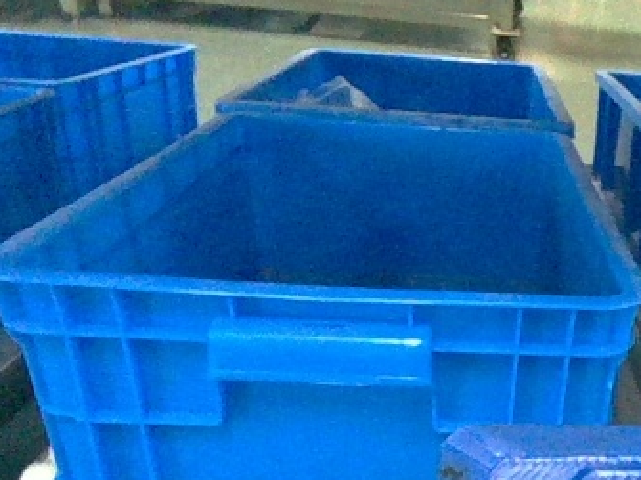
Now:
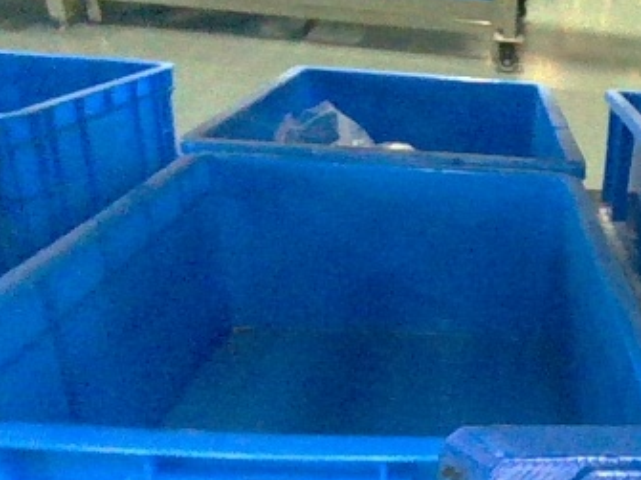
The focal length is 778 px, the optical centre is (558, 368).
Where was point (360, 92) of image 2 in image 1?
[369, 72]
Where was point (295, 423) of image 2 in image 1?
hidden
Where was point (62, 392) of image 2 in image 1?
hidden
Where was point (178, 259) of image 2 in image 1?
[218, 201]
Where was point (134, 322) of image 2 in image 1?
[186, 247]
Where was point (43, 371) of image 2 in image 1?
[123, 271]
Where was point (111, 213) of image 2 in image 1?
[168, 152]
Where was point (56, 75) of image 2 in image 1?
[88, 55]
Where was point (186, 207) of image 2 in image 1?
[224, 157]
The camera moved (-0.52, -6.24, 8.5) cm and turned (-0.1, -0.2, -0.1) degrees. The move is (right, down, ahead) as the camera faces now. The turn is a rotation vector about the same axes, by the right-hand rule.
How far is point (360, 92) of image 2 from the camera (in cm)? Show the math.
Same point in image 1: (369, 72)
Lens distortion: small
With the camera's turn undone = (369, 72) rotated by (0.1, 0.2, 0.1) degrees = (372, 70)
Disparity in y = 70 - 92 = -22 px
Pixels from centre = 70 - 368 = -298 px
Depth = (focal length * move down - pixels from centre * move ahead) / disparity = (778 * (-6.24) - (-298) * 8.5) / (-22) = (-4854.72 - (-2533)) / (-22) = -2321.72 / (-22) = 105.5 cm
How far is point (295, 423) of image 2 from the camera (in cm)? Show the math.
Same point in image 1: hidden, so can't triangulate
Depth ~ 57.5 cm
